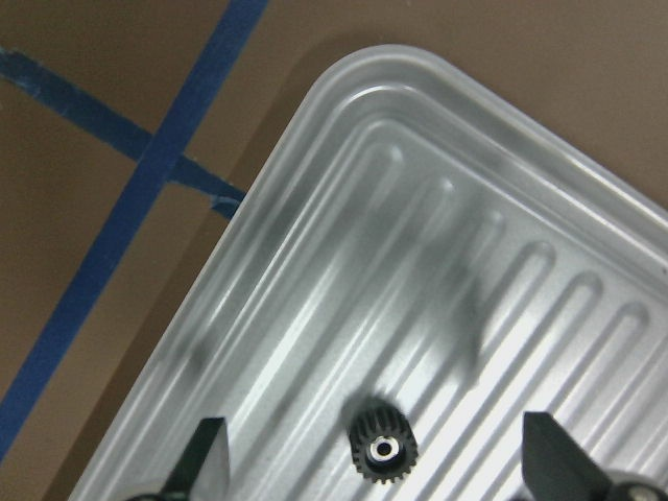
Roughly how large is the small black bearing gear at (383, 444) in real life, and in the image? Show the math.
True size ≈ 2.1 cm
Opposite edges: (352, 457), (412, 433)
Size in the image = sqrt((412 - 352)^2 + (457 - 433)^2) = 65 px
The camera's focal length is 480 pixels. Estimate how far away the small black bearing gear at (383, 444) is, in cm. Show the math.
Distance = focal length * true size / size in the image = 480 * 2.1 / 65 = 15.5 cm
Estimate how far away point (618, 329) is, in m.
0.162
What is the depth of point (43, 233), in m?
0.149
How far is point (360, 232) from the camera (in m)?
0.153
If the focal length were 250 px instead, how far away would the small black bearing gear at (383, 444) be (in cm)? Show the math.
Distance = focal length * true size / size in the image = 250 * 2.1 / 65 = 8.1 cm
